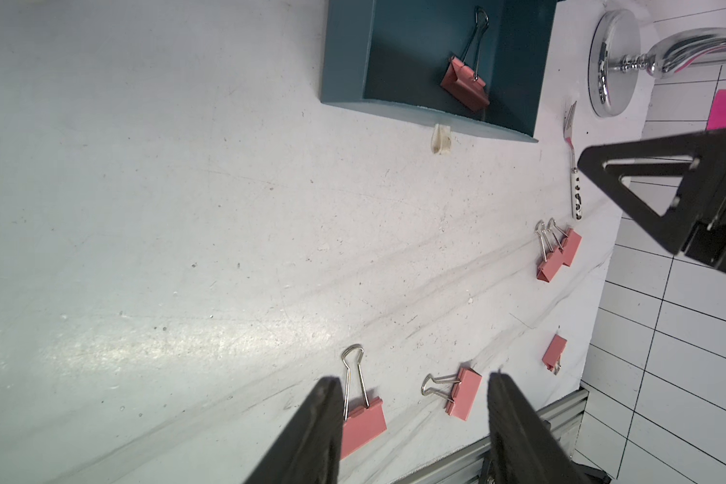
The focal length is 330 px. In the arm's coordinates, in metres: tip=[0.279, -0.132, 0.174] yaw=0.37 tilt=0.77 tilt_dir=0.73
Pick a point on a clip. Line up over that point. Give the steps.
Clip: at (465, 382)
Where the gripper would land: (241, 246)
Gap right in the picture ≈ 0.223 m
Gap up in the picture ≈ -0.209 m
Picture right, in the arm's axes = (cos(yaw), sin(yaw)) = (cos(0.37), sin(0.37)) = (0.932, 0.362)
Picture up, in the arm's axes = (-sin(yaw), cos(yaw)) = (-0.362, 0.932)
Move = gap right * picture right + gap up * picture up = 0.223 * (0.932, 0.362) + (-0.209) * (-0.362, 0.932) = (0.283, -0.114) m
Target = tip + move = (0.279, -0.132) + (0.283, -0.114) = (0.562, -0.246) m
Distance to move = sqrt(0.283^2 + (-0.114)^2) = 0.305 m
Lined up already (within 0.02 m)? 0.305 >= 0.02, so no
